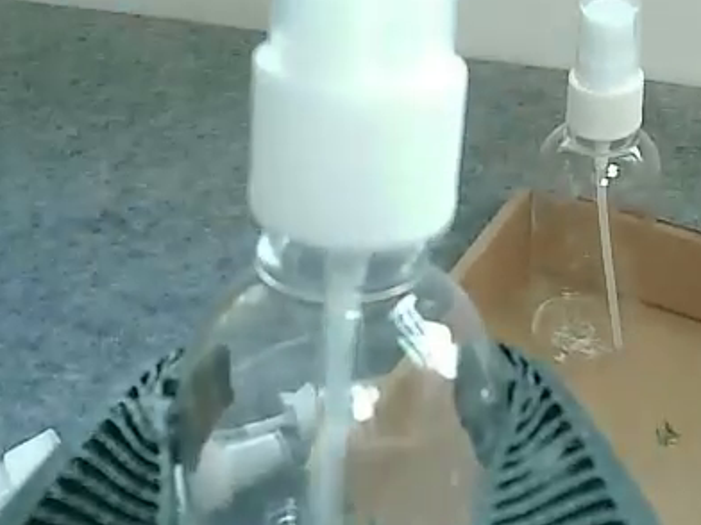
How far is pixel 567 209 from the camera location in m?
0.27

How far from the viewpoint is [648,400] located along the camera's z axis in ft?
0.95

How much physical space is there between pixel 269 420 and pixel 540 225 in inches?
8.00

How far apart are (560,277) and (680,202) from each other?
0.10m

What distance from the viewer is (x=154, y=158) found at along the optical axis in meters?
0.44

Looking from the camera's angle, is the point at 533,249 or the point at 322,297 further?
the point at 533,249

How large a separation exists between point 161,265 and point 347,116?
1.002 feet

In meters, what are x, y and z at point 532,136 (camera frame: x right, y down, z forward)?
(0.095, -0.066, 0.415)

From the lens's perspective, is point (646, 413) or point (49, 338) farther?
point (49, 338)

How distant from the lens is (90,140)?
0.46m

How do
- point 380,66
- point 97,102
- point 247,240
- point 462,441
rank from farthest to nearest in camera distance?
point 97,102 → point 247,240 → point 462,441 → point 380,66

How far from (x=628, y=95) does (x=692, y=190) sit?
0.16 metres

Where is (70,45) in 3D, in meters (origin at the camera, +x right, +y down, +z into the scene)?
(-0.191, -0.148, 0.548)

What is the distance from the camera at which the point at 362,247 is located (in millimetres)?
90

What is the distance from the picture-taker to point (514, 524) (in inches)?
3.58

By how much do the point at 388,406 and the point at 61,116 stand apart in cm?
43.2

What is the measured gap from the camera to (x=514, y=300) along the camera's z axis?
1.086ft

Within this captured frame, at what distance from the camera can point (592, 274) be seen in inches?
11.32

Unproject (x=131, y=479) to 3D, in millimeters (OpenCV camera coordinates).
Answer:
(-25, 25, 95)

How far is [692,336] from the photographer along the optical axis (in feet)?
1.01

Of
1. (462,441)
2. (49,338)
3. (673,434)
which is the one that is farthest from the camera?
(49,338)

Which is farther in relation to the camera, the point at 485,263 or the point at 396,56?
the point at 485,263
